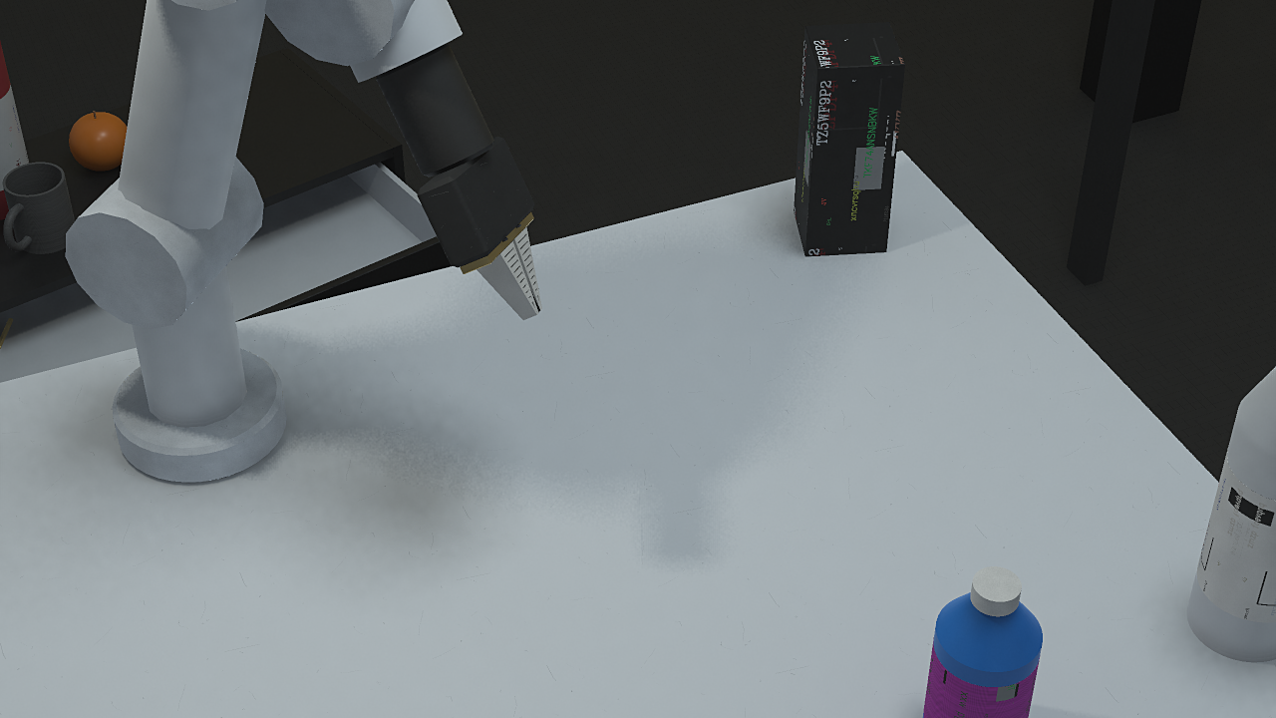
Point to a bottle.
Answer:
[984, 652]

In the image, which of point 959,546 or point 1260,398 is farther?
point 959,546

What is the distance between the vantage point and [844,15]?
12.030 ft

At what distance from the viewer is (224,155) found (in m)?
1.349

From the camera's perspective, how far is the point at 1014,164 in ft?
10.830

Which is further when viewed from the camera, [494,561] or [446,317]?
[446,317]

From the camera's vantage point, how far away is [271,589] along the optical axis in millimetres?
1423

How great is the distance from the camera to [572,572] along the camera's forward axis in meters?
1.435

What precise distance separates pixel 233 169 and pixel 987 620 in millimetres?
616

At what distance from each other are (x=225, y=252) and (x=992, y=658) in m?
0.603

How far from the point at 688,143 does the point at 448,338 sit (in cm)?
176.1

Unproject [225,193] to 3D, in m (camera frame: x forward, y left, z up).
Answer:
(1.390, 0.286, 0.114)

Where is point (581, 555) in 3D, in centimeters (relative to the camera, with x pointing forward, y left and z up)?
(144.8, 4.1, -14.2)

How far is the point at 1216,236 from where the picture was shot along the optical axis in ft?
10.325

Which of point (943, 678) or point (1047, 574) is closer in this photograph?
point (943, 678)

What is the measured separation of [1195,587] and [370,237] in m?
1.366

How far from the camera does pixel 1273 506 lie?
1.280 meters

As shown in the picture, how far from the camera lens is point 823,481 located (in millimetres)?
1508
